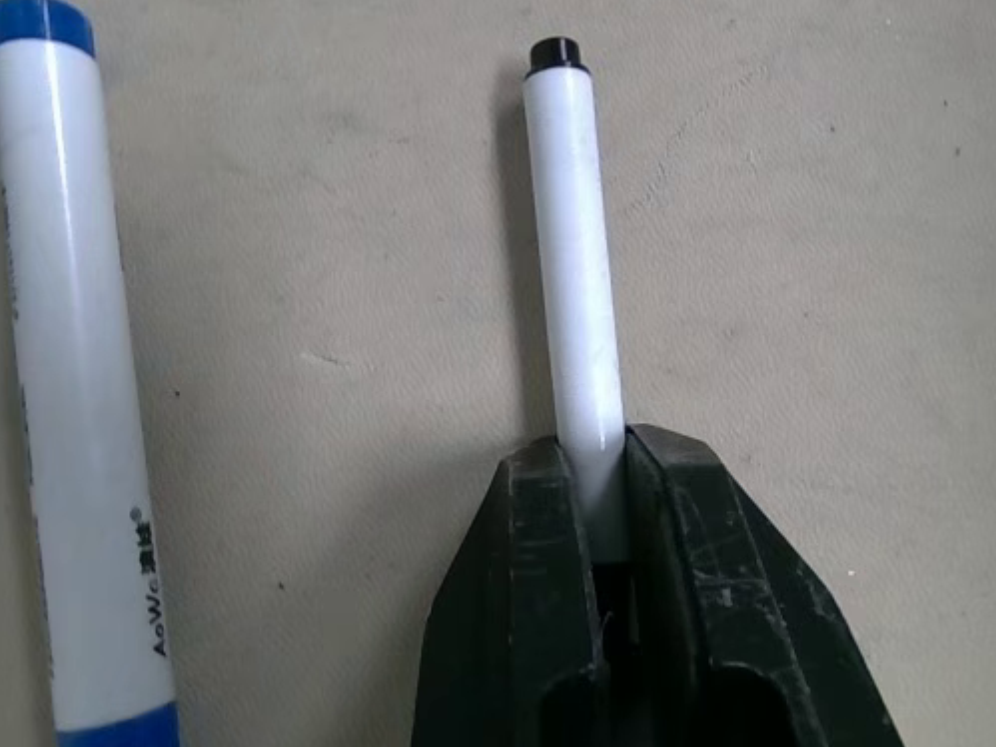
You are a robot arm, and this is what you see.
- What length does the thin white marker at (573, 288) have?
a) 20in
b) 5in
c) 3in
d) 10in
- c
